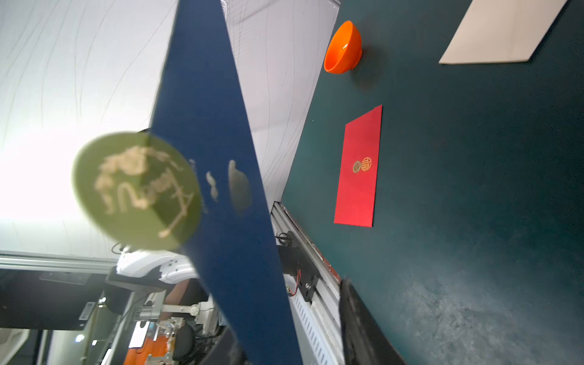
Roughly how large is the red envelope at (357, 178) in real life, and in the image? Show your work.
Real size: about 21.5 cm
Opposite edges: (352, 225), (365, 114)
Size in the image = sqrt((365 - 352)^2 + (225 - 114)^2) = 112 px
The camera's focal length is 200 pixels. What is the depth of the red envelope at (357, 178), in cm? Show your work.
Depth = focal length * real size / size in the image = 200 * 21.5 / 112 = 38.4 cm
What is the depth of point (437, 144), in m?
0.278
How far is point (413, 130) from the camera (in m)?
0.316
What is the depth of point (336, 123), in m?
0.520
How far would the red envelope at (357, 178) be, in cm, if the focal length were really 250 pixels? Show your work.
Depth = focal length * real size / size in the image = 250 * 21.5 / 112 = 48.0 cm
